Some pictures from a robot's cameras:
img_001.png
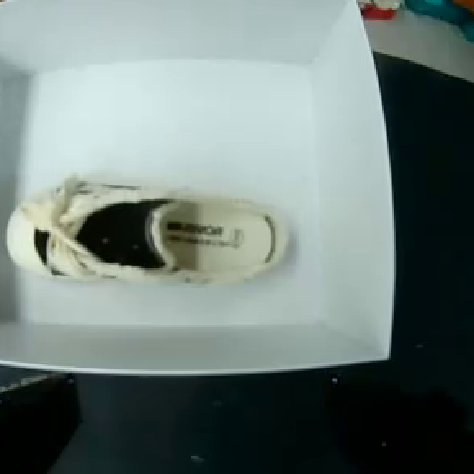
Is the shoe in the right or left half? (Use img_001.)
left
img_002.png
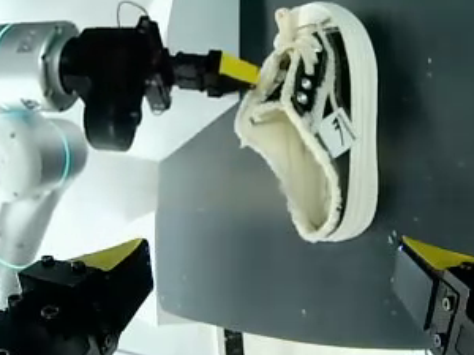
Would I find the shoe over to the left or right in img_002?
right
